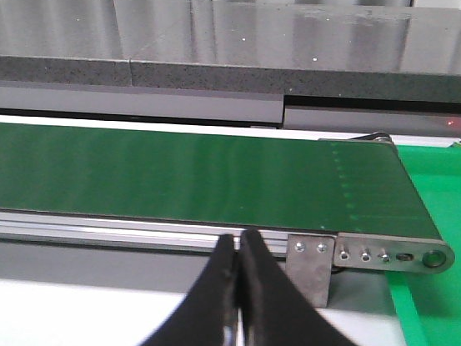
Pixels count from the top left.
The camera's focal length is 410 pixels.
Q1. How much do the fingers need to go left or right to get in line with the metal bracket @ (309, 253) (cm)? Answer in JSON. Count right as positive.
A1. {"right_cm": 5.0}

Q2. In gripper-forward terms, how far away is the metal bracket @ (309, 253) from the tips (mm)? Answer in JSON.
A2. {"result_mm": 158}

